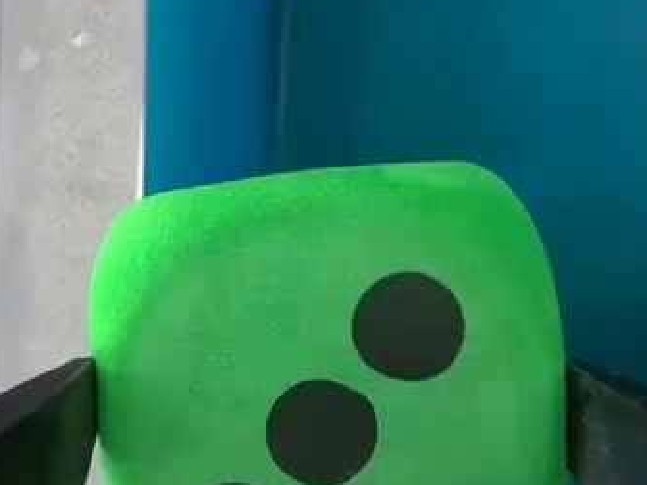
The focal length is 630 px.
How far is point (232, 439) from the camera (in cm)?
10.0
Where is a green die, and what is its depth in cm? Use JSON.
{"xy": [328, 322], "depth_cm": 9.8}
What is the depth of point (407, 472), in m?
0.098
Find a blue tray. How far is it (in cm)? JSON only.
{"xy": [636, 60], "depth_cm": 16.6}
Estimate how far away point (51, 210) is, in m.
1.388
